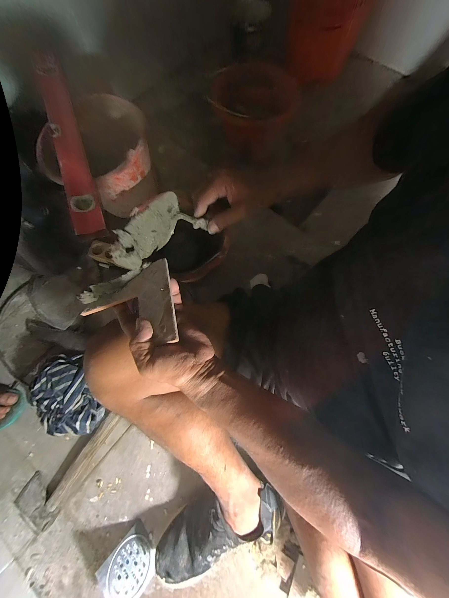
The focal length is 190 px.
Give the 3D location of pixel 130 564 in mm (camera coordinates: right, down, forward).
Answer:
(-206, 584, 425)

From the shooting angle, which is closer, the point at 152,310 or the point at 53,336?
the point at 152,310

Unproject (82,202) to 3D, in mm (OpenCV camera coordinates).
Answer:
(-298, -202, 405)

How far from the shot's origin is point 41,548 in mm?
459

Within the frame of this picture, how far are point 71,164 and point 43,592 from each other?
3.200ft

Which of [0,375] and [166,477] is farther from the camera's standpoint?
[0,375]

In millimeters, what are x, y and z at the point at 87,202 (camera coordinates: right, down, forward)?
(-290, -204, 408)

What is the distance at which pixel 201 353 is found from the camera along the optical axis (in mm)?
266

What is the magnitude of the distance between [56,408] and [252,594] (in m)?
0.619

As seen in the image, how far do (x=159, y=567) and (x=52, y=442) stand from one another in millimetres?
380

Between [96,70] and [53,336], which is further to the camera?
[96,70]

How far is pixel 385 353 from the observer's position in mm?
188

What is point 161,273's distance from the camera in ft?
0.960

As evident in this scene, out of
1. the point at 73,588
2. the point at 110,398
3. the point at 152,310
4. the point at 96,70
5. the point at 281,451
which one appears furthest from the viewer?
the point at 96,70

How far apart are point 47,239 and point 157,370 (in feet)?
1.928

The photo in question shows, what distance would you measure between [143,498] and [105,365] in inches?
17.13

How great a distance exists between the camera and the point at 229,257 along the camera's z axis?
0.584m

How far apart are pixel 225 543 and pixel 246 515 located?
0.190 ft

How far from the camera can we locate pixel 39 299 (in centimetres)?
58.6

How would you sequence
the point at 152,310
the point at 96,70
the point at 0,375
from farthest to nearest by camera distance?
the point at 96,70, the point at 0,375, the point at 152,310

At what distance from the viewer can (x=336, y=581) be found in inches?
11.81

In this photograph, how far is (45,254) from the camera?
1.829ft

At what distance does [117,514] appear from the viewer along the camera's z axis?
0.473 m
